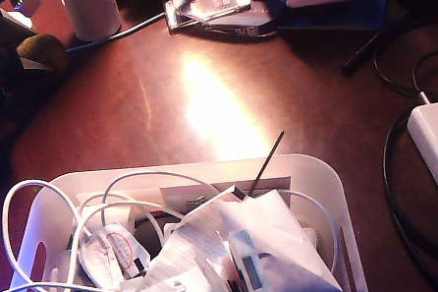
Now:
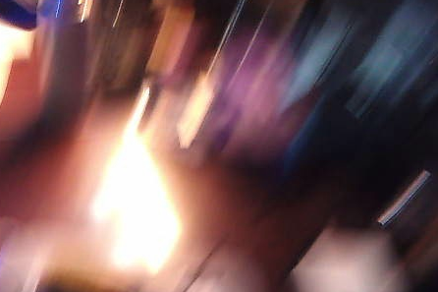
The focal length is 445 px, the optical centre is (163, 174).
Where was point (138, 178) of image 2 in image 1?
[191, 63]
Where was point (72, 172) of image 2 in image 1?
[115, 77]
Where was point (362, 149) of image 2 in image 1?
out of view
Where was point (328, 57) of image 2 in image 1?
out of view
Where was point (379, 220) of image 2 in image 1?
out of view
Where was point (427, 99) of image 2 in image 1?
out of view
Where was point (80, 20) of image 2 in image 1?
out of view
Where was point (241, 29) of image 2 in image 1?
out of view
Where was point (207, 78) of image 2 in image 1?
out of view
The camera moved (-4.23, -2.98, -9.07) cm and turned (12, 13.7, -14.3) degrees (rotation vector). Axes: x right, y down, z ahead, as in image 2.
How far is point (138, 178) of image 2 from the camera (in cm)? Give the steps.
Same point in image 1: (191, 63)
Lens distortion: small
Corrected for the turn = (191, 63) rotated by (-12, -13.7, 14.3) degrees = (100, 154)
Shift in x = 100 - 138 = -38 px
Pixels from centre = 100 - 163 = -63 px
Depth = (focal length * move right - pixels from centre * move ahead) / shift = (445 * (-4.23) - (-63) * (-9.07)) / (-38) = (-1882.35 - 571.41) / (-38) = -2453.76 / (-38) = 64.6 cm
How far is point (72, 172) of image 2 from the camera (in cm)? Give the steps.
Same point in image 1: (115, 77)
Lens distortion: small
Corrected for the turn = (115, 77) rotated by (-12, -13.7, 14.3) degrees = (21, 146)
Shift in x = 21 - 72 = -51 px
Pixels from centre = 21 - 163 = -142 px
Depth = (focal length * move right - pixels from centre * move ahead) / shift = (445 * (-4.23) - (-142) * (-9.07)) / (-51) = (-1882.35 - 1287.94) / (-51) = -3170.29 / (-51) = 62.2 cm
